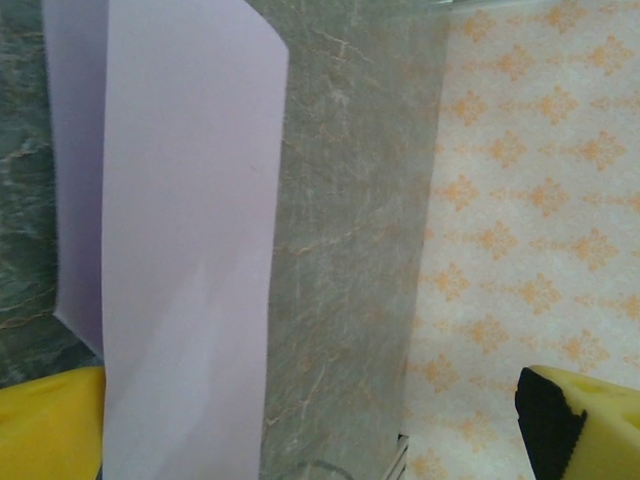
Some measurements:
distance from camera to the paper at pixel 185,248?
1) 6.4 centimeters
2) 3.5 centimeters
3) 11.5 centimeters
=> 3
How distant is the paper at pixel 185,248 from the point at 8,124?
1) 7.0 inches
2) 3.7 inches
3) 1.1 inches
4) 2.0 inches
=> 4
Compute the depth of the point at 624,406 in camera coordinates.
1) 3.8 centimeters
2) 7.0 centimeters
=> 2
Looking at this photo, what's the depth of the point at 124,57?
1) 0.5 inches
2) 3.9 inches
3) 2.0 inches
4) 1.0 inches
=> 2
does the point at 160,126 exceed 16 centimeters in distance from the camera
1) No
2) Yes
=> 1
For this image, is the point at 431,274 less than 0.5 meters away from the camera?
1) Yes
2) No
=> 2
